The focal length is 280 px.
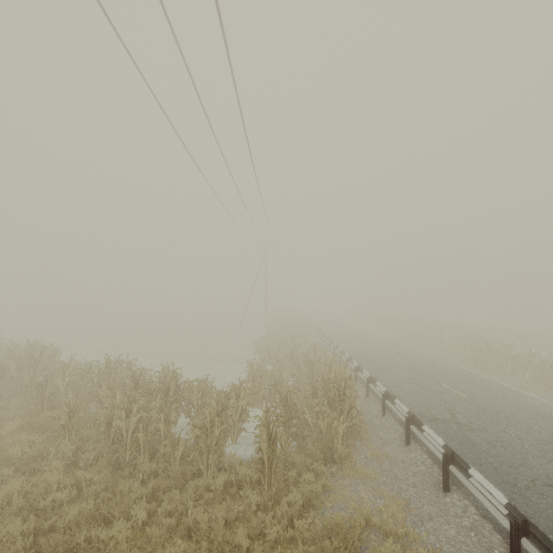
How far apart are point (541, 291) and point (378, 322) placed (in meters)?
31.5

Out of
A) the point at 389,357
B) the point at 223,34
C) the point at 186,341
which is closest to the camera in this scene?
the point at 223,34

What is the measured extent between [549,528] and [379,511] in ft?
10.2

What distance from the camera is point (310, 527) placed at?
540 centimetres

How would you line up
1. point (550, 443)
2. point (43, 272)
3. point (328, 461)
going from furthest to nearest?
1. point (43, 272)
2. point (550, 443)
3. point (328, 461)

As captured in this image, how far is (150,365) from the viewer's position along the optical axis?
20156mm

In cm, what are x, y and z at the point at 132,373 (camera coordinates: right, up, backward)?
(-566, -382, -1088)

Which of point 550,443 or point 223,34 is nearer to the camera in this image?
point 223,34

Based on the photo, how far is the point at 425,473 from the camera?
23.7 feet

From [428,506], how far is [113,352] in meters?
25.1

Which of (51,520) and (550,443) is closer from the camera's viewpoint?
(51,520)

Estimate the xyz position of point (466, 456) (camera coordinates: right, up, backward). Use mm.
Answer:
(5292, -5027, -7715)

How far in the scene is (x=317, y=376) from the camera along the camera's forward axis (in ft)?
48.4

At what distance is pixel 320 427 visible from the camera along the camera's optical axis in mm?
8188

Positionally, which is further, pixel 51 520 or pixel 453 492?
pixel 453 492

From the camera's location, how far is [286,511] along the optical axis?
5.69m

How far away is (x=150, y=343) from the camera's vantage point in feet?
92.7

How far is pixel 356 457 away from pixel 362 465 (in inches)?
14.2

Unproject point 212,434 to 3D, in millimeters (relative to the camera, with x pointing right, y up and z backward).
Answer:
(-1594, -3959, -6941)

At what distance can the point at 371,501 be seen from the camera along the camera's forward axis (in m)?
6.21
